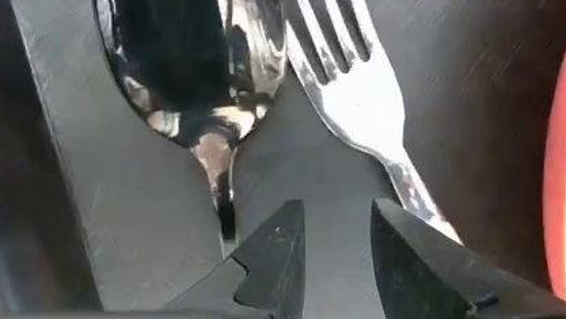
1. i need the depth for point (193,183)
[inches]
Approximately 4.8 inches.
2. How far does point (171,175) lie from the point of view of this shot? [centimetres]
12.0 centimetres, roughly.
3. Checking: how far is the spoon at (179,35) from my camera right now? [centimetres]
10.4 centimetres or so.
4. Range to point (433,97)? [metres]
The camera is 0.127 metres from point (433,97).
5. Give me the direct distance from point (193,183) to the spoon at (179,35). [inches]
The distance is about 1.6 inches.
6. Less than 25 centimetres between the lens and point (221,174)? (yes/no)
Yes
